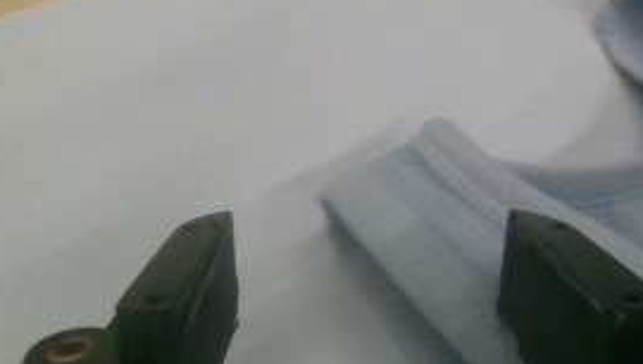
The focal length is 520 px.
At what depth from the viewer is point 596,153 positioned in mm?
181

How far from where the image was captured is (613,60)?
206 mm

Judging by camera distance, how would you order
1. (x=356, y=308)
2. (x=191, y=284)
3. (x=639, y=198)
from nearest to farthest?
(x=191, y=284) < (x=356, y=308) < (x=639, y=198)

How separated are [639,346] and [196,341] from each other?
0.201 feet

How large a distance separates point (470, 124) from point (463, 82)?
0.063ft

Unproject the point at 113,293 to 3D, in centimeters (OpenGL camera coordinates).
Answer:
(-5.6, -3.0, -13.5)

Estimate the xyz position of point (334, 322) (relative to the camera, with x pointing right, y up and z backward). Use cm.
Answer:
(0.4, -3.8, -13.8)

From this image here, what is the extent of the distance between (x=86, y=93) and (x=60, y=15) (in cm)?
3.8

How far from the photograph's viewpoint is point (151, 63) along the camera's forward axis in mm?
178

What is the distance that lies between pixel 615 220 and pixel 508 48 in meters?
0.079

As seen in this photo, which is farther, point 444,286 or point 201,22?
point 201,22

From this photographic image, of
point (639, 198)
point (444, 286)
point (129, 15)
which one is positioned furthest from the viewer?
point (129, 15)

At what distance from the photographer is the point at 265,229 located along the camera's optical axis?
151 mm

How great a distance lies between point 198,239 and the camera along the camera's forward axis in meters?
0.089

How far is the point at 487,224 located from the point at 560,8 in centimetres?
13.5

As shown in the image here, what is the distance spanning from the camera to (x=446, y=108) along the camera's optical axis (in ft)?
0.600

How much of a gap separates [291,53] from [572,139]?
10.4 cm

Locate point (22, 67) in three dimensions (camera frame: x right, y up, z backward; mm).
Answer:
(-98, 37, -171)

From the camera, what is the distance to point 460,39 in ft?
0.662

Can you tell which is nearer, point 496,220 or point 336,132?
point 496,220

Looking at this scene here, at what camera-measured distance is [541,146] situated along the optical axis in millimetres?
179

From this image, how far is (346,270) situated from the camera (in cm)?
14.5

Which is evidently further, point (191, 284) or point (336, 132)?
point (336, 132)
